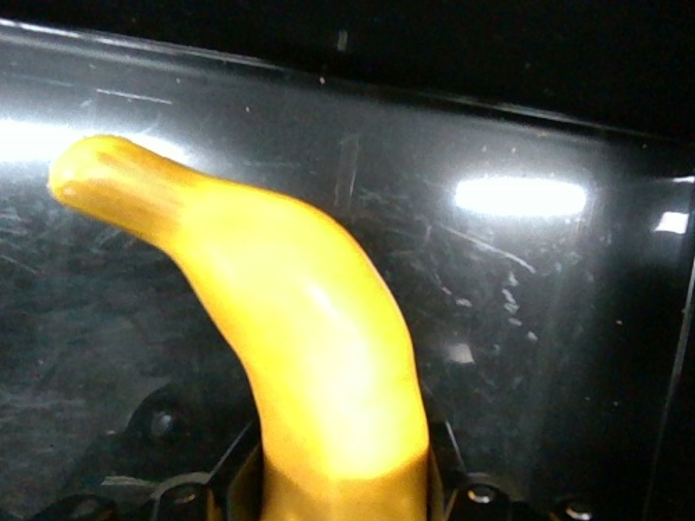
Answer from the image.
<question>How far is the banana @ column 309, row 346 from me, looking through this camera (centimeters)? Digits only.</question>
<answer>11</answer>
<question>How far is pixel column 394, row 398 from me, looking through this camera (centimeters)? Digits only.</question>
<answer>12</answer>
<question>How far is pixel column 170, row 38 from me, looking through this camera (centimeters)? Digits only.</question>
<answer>15</answer>
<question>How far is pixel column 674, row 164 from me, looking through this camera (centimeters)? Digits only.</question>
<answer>16</answer>
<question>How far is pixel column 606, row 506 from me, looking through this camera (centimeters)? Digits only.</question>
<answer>16</answer>
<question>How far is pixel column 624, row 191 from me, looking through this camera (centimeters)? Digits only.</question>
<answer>16</answer>
